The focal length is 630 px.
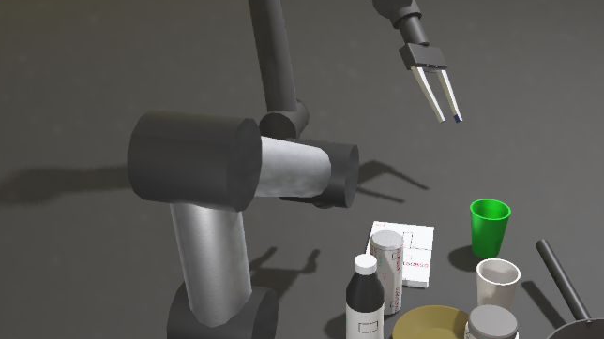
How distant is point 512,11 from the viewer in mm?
2671

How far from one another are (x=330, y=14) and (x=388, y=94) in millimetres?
965

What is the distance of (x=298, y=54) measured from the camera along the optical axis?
221.8 centimetres

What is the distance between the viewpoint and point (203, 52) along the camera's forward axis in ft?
7.439

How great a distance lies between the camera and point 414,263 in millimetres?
1108

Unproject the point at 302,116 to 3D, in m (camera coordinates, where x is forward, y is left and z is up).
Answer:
(1.394, -0.001, 0.118)

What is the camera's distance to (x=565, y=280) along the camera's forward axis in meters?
0.978

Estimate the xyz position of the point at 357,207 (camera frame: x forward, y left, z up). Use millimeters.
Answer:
(1304, -116, -79)

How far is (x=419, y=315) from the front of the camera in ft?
3.233

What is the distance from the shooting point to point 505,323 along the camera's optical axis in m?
0.777

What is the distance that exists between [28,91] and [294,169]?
1.500 metres

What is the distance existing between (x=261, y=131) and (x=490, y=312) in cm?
72.2

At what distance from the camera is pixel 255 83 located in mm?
1971

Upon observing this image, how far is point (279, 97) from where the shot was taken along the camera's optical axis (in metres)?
1.347

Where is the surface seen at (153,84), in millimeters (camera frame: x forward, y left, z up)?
(1990, 466, 267)

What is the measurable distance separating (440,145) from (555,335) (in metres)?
0.714
